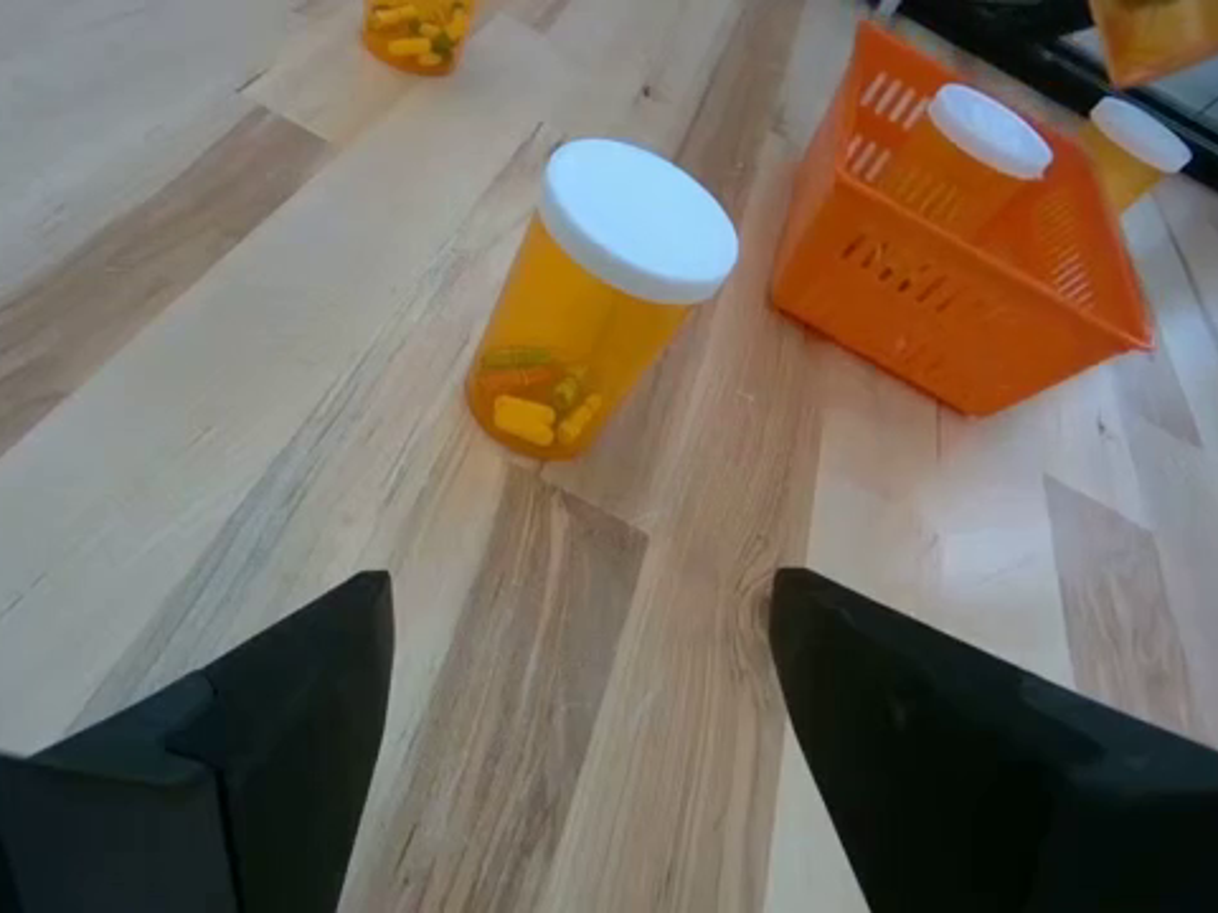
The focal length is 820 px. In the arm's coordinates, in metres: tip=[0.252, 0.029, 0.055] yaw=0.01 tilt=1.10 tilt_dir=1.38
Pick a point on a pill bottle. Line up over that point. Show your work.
Pill bottle: pixel (625, 257)
Where the gripper would land: (445, 778)
Gap right in the picture ≈ 0.010 m
Gap up in the picture ≈ 0.078 m
Picture right, in the arm's axes = (cos(yaw), sin(yaw)) = (cos(0.01), sin(0.01)) = (1.000, 0.010)
Picture up, in the arm's axes = (-sin(yaw), cos(yaw)) = (-0.010, 1.000)
Move = gap right × picture right + gap up × picture up = 0.010 × (1.000, 0.010) + 0.078 × (-0.010, 1.000) = (0.009, 0.078) m
Target = tip + move = (0.252, 0.029) + (0.009, 0.078) = (0.261, 0.107) m
Length of the move = √(0.009² + 0.078²) = 0.079 m
Already lined up (within 0.02 m)? 0.079 ≥ 0.02, so no
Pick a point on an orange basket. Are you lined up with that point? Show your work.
Orange basket: pixel (985, 318)
Where the gripper would land: (445, 778)
Gap right in the picture ≈ 0.158 m
Gap up in the picture ≈ 0.151 m
Picture right, in the arm's axes = (cos(yaw), sin(yaw)) = (cos(0.01), sin(0.01)) = (1.000, 0.010)
Picture up, in the arm's axes = (-sin(yaw), cos(yaw)) = (-0.010, 1.000)
Move = gap right × picture right + gap up × picture up = 0.158 × (1.000, 0.010) + 0.151 × (-0.010, 1.000) = (0.156, 0.153) m
Target = tip + move = (0.252, 0.029) + (0.156, 0.153) = (0.408, 0.182) m
Length of the move = √(0.156² + 0.153²) = 0.219 m
Lined up (within 0.02 m)? 0.219 ≥ 0.02, so no
